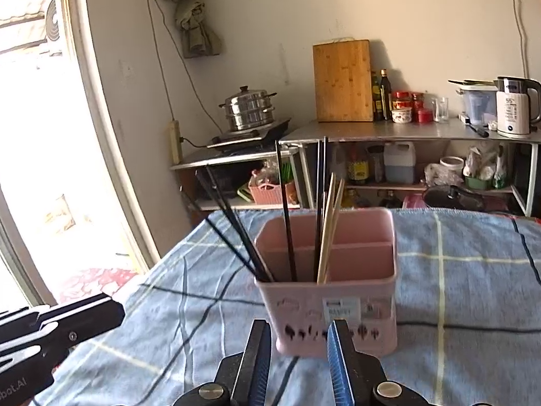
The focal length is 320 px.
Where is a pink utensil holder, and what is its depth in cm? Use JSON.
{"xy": [357, 294], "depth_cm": 30.7}
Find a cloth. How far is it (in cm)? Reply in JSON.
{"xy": [477, 336], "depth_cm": 32.9}
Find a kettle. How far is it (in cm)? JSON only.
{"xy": [514, 103], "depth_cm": 88.2}
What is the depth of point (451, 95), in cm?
132.5
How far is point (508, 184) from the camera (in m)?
1.313
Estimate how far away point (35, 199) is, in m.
2.839
